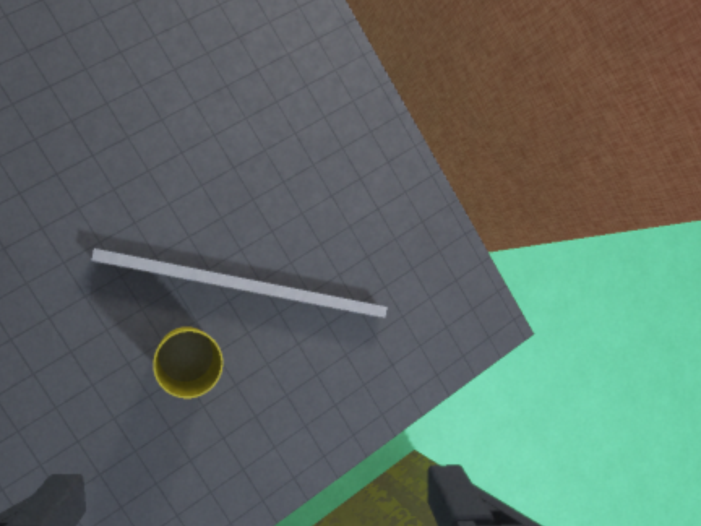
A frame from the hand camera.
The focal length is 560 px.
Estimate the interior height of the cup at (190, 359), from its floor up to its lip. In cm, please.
Approximately 6.3 centimeters.
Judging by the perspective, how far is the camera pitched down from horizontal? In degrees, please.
Approximately 71 degrees.
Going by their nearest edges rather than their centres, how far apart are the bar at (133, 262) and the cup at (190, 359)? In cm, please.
Approximately 3.6 centimeters.
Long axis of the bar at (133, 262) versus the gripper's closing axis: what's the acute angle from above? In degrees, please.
Approximately 12 degrees.
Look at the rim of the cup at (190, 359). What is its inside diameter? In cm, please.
Approximately 4.4 centimeters.
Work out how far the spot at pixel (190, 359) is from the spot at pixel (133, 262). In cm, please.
Approximately 8.8 centimeters.
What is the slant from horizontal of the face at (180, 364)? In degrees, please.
Approximately 0 degrees.
